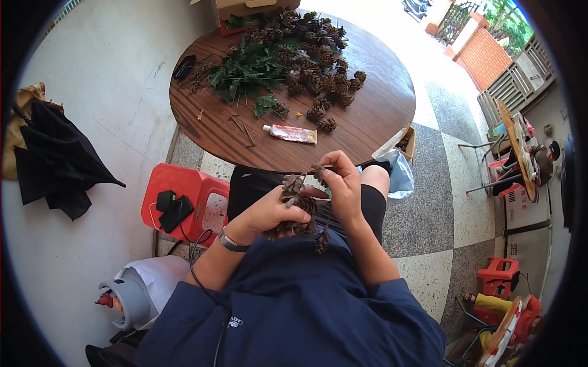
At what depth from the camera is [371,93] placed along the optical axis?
0.472 metres

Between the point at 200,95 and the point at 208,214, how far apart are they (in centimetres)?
79.2

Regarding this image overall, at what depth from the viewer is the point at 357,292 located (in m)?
0.318

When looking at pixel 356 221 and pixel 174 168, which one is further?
pixel 174 168

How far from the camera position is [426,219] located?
1086mm

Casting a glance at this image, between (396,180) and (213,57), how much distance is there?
1024 millimetres

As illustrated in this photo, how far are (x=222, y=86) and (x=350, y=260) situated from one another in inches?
20.24

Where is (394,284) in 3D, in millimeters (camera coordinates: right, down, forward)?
(225, 215, 313)

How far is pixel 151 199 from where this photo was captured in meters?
0.618

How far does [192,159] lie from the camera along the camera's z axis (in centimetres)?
115.1

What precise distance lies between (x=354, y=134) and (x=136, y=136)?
105.6cm

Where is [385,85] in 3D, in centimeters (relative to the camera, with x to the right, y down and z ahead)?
(30.9, -31.9, 48.6)

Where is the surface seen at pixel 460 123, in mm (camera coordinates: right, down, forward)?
(1860, -659, 1307)

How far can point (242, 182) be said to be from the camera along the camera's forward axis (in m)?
0.592

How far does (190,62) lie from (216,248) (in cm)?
60.0

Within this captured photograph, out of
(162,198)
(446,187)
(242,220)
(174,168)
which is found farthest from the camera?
(446,187)

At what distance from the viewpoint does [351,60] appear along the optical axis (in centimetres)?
50.8

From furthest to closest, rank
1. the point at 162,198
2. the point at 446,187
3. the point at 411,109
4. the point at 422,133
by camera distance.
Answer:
1. the point at 422,133
2. the point at 446,187
3. the point at 162,198
4. the point at 411,109

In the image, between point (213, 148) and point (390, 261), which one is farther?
point (213, 148)

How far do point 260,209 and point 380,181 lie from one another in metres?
0.501

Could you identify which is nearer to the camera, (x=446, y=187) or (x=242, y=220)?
(x=242, y=220)

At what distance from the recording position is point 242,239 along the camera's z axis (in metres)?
0.317

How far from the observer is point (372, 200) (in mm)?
571
